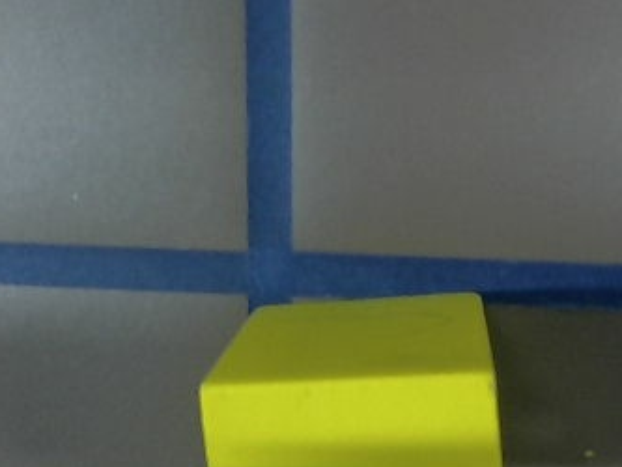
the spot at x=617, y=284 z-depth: 7.3 in
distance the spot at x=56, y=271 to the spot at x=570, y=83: 4.8 in
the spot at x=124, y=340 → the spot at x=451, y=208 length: 3.2 in
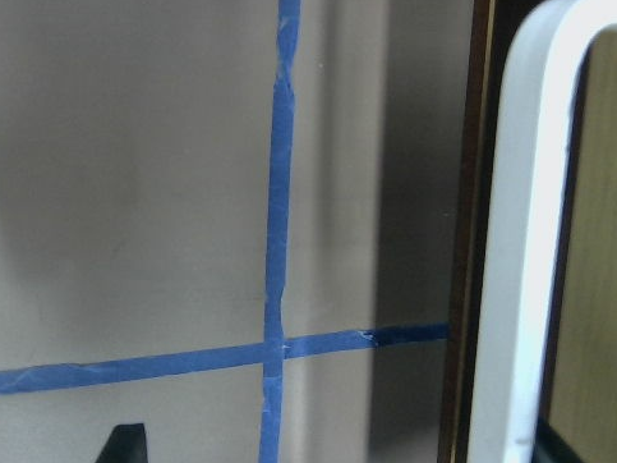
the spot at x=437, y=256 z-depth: 12.1 in
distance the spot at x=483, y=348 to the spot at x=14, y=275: 7.0 in
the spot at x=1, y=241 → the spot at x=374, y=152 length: 6.5 in
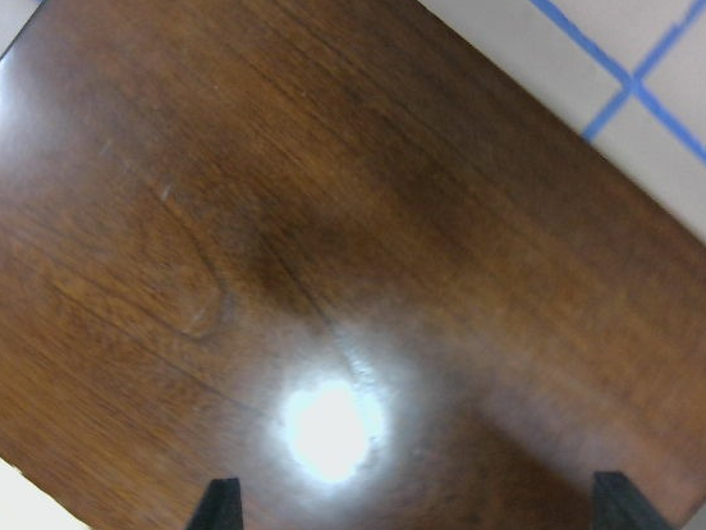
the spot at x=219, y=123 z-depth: 9.7 in
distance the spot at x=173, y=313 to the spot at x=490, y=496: 6.1 in
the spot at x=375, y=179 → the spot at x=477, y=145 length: 1.7 in
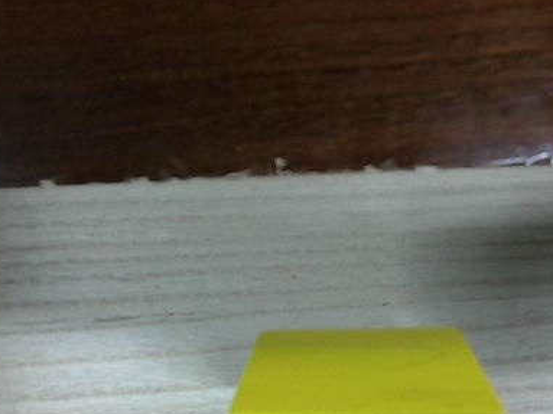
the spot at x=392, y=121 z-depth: 5.2 in
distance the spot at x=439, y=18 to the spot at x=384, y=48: 0.5 in
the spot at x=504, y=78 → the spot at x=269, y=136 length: 1.9 in
